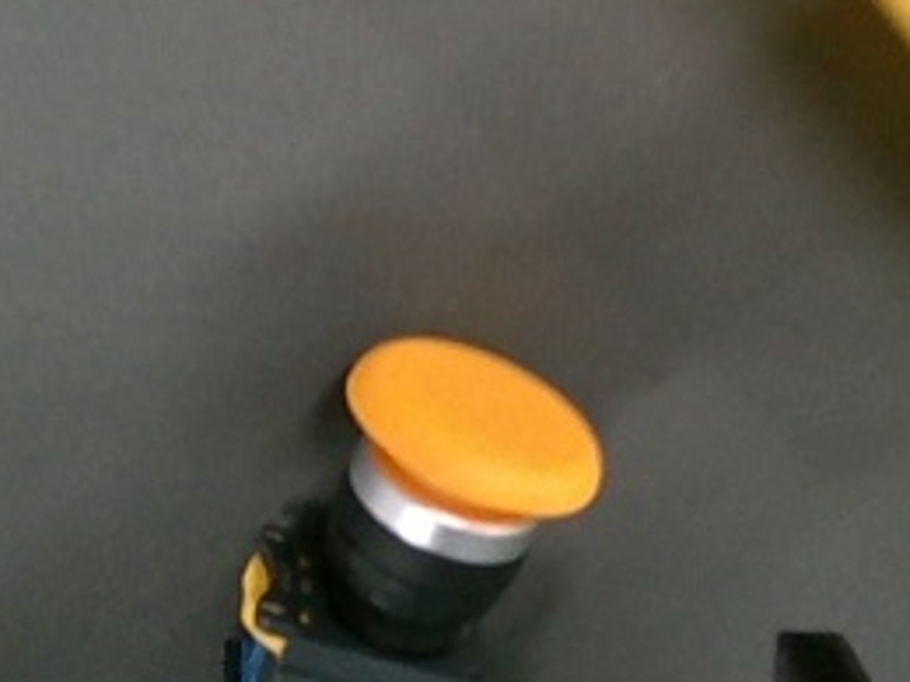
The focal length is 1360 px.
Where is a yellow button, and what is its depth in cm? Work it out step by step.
Position in the image: (467, 428)
Edges: (348, 391), (600, 475)
Size in the image = √((600 − 348)² + (475 − 391)²) = 266 px
Actual size ≈ 3.9 cm
Distance from the camera = focal length × actual size / size in the image = 1360 × 3.9 / 266 = 19.9 cm
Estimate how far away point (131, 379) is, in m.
0.207
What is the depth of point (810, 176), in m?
0.215
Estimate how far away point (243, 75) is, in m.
0.196
